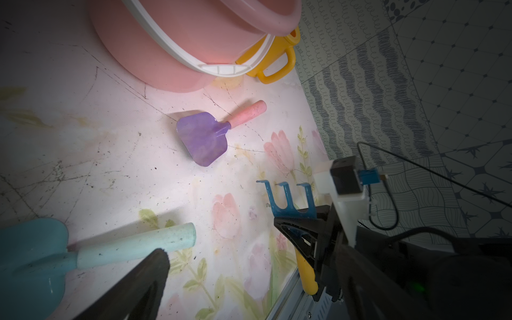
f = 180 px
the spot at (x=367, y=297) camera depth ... 7.8 centimeters.
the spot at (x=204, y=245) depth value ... 24.8 centimeters.
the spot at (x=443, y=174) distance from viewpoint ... 49.5 centimeters.
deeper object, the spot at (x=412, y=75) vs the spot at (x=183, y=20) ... The spot at (x=412, y=75).
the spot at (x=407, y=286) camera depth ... 16.7 centimeters.
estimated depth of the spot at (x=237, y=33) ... 17.4 centimeters.
